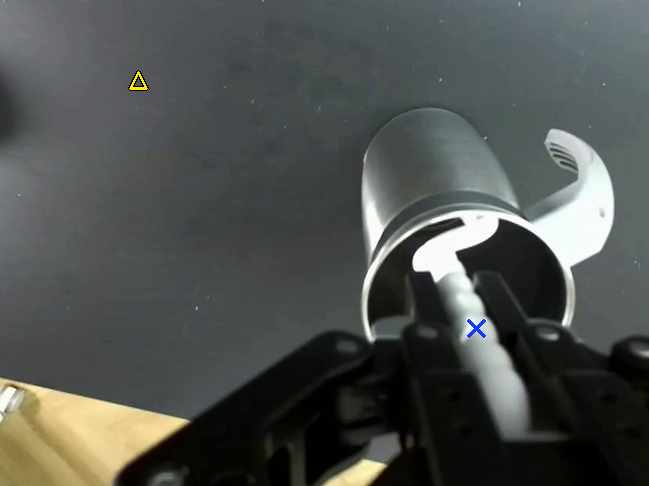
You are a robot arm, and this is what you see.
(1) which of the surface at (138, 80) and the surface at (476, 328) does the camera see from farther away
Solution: surface at (138, 80)
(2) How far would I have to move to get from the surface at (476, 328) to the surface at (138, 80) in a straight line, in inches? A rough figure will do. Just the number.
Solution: 15
